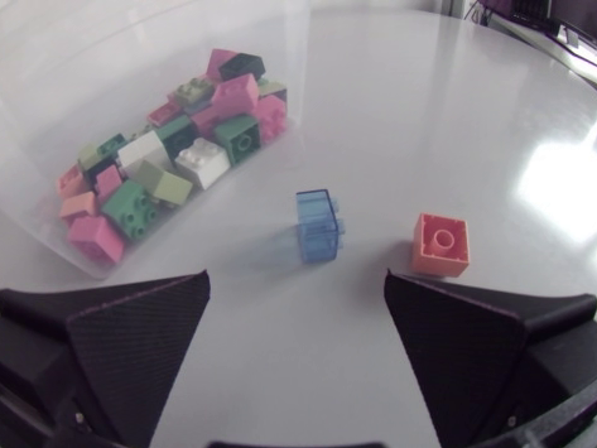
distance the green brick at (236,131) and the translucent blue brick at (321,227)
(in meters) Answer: Just about 0.104 m.
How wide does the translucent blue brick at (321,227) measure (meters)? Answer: 0.023 m, roughly.
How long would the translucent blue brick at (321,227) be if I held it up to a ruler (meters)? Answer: About 0.041 m, I think.
